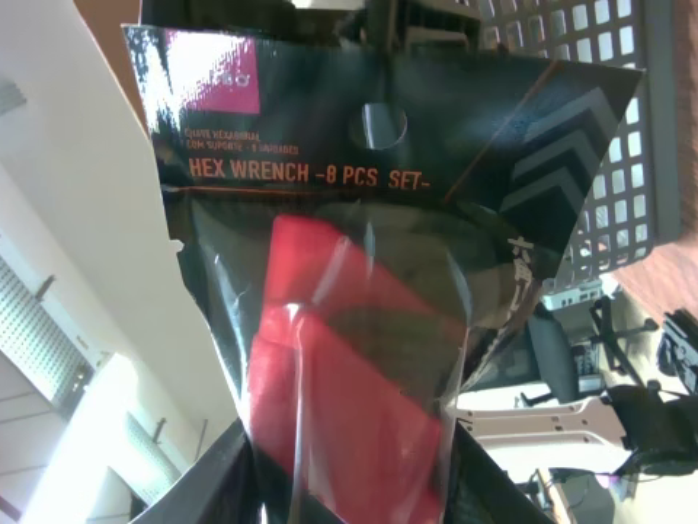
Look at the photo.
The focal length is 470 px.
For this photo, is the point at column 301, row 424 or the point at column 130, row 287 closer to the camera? The point at column 301, row 424.
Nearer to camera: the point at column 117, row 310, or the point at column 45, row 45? The point at column 45, row 45.
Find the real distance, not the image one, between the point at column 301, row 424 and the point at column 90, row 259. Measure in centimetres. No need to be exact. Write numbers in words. Two hundred ninety-six centimetres.
